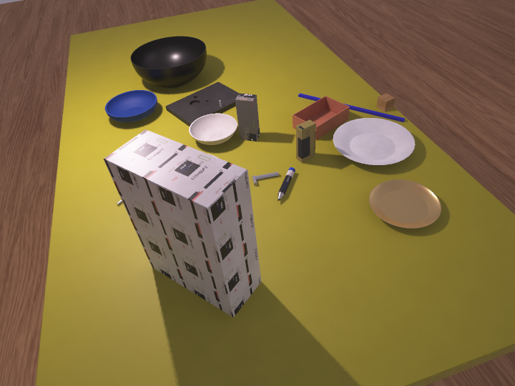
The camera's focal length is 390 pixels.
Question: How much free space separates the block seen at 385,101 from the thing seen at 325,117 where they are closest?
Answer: roughly 9 cm

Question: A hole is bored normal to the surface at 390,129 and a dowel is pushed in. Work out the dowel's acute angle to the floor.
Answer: roughly 63°

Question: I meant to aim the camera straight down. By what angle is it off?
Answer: roughly 46°

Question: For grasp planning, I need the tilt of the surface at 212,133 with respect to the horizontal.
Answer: roughly 1°

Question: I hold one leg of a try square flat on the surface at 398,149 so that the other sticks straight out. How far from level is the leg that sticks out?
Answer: roughly 67°

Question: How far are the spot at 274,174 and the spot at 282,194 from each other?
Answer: roughly 7 cm

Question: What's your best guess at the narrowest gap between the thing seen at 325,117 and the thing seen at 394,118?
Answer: roughly 2 cm

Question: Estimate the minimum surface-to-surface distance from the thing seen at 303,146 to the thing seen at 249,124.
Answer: roughly 12 cm

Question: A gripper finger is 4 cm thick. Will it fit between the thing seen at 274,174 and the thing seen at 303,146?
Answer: yes

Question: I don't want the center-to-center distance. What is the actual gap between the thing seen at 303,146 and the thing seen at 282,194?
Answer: roughly 4 cm

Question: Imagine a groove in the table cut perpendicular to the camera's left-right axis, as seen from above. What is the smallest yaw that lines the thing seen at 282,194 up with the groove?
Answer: roughly 24°

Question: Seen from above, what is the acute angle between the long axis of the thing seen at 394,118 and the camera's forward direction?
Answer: roughly 54°

